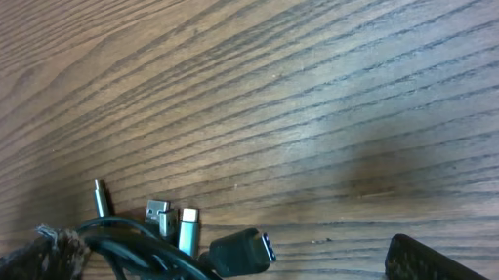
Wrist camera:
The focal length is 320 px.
Along the viewing direction, how far away is the black plug seen at <240, 255>, in centimeters? A rough figure will do. Number only.
Answer: 10
